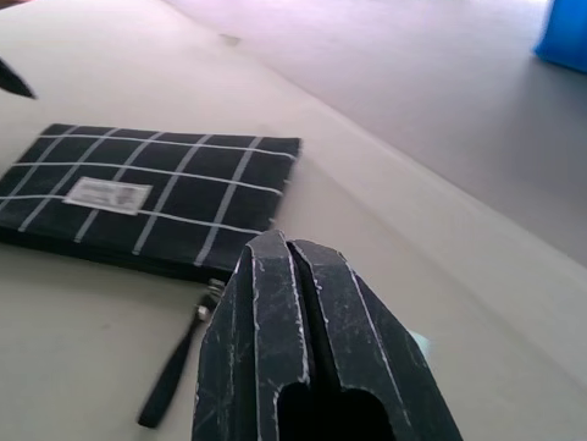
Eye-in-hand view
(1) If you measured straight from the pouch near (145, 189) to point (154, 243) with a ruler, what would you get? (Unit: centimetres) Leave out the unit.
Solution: 4.9
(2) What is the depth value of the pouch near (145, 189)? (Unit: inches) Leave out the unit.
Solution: 11.8
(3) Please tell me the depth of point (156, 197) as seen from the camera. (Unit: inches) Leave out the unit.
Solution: 11.5
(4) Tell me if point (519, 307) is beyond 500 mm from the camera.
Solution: no
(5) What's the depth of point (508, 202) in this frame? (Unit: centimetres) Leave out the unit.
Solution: 29.1
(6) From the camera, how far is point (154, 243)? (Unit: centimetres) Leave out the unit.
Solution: 26.7
